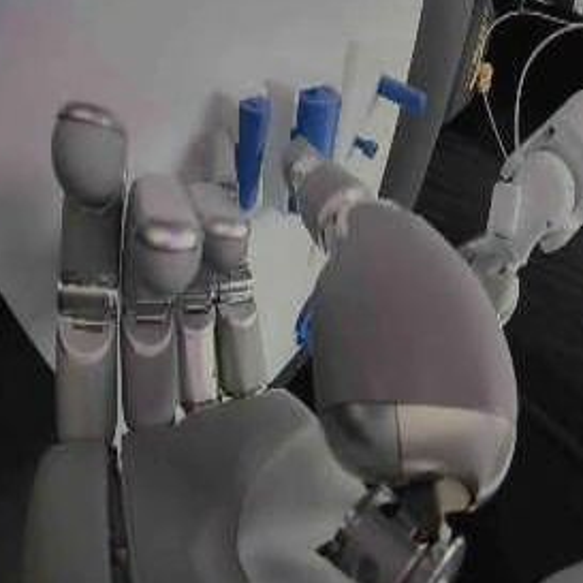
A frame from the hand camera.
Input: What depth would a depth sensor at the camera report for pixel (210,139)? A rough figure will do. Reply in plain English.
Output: Pixel (210,139) has a depth from the camera of 13 centimetres.
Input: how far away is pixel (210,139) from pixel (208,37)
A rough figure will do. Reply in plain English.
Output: From pixel (208,37) to pixel (210,139) it is 4 centimetres.
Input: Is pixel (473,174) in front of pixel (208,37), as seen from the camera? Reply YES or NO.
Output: NO
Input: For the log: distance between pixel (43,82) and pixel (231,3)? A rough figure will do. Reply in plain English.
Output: distance from pixel (43,82) to pixel (231,3) is roughly 8 centimetres
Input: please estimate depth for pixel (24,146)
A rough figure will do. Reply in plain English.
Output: The distance from the camera to pixel (24,146) is 6 centimetres.
